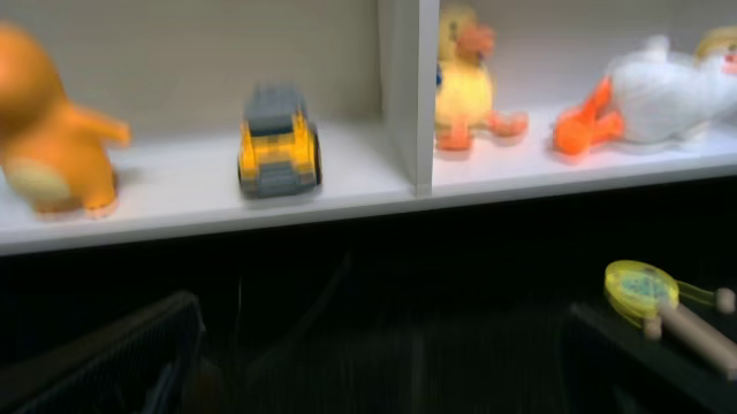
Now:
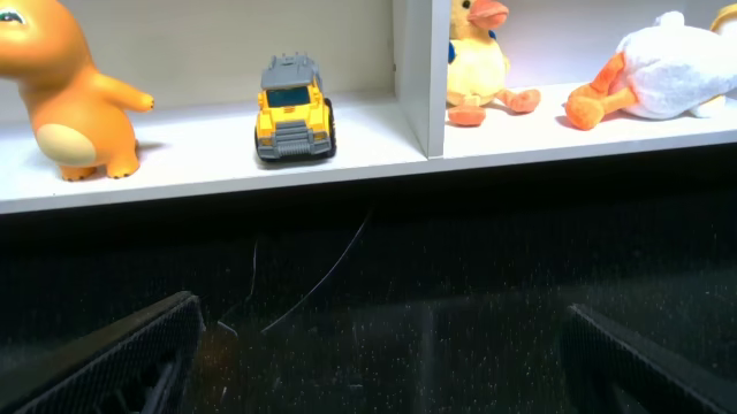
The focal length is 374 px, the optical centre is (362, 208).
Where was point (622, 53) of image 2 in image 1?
[609, 77]
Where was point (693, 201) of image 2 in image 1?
[682, 222]
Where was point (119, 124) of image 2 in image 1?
[94, 157]
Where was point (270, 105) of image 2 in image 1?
[252, 135]
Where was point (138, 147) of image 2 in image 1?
[116, 177]
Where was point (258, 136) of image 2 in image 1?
[241, 167]
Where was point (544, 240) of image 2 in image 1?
[534, 266]
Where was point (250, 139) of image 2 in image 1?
[232, 170]
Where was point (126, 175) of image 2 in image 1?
[102, 206]
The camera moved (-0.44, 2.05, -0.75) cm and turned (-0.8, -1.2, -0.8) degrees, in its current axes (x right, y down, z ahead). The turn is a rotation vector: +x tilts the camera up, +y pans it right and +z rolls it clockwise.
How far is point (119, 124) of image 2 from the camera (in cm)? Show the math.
In image 1: (94, 157)
Lens distortion: small
Corrected for the turn = (94, 157) rotated by (0.8, 1.2, 0.8) degrees = (106, 149)
Shift in y = 149 - 124 = 25 px
Pixels from centre = 149 - 208 = -59 px
Depth = (focal length × move down - pixels from centre × move ahead) / shift = (374 × 2.05 - (-59) × (-0.75)) / 25 = (766.7 - 44.25) / 25 = 722.45 / 25 = 28.9 cm
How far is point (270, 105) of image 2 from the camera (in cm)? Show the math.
In image 1: (252, 135)
Lens distortion: small
Corrected for the turn = (252, 135) rotated by (0.8, 1.2, 0.8) degrees = (261, 129)
Shift in y = 129 - 105 = 24 px
Pixels from centre = 129 - 208 = -79 px
Depth = (focal length × move down - pixels from centre × move ahead) / shift = (374 × 2.05 - (-79) × (-0.75)) / 24 = (766.7 - 59.25) / 24 = 707.45 / 24 = 29.5 cm
